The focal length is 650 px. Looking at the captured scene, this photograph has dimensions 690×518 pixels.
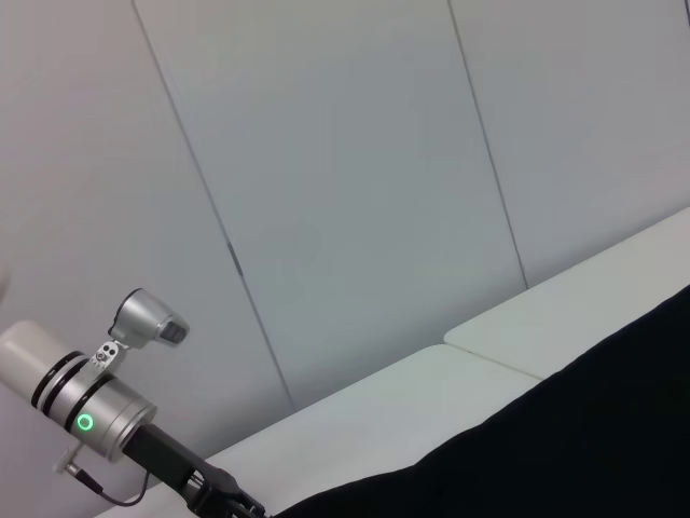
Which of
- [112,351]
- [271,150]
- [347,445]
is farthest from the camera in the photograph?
[271,150]

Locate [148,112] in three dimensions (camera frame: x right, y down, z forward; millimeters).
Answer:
(-237, -174, 769)

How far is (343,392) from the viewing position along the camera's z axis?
82.9 centimetres

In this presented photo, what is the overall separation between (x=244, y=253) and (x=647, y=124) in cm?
64.2

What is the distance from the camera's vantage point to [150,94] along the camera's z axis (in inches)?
30.14

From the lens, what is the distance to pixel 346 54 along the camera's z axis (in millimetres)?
831

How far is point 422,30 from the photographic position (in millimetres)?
857

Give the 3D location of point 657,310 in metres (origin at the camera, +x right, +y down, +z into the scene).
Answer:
(0.339, 0.053, 0.732)

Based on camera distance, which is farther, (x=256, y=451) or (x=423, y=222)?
(x=423, y=222)

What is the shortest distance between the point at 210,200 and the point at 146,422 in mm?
333

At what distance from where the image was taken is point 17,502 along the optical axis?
0.770 m

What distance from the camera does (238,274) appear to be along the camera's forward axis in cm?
83.9

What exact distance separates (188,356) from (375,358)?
25.7cm

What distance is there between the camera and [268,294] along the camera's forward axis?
0.855 m

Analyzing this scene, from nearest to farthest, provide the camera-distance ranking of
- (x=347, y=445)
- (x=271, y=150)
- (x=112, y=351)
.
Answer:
(x=112, y=351) < (x=347, y=445) < (x=271, y=150)

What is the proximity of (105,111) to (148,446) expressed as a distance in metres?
0.403

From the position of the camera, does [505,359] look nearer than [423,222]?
Yes

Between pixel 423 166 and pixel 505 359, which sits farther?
pixel 423 166

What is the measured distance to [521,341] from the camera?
0.790 m

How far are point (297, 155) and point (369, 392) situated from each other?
1.020 ft

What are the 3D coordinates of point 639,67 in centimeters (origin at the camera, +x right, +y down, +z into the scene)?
(42.8, -28.9, 97.9)

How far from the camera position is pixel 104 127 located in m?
0.757

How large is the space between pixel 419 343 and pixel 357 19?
445 millimetres
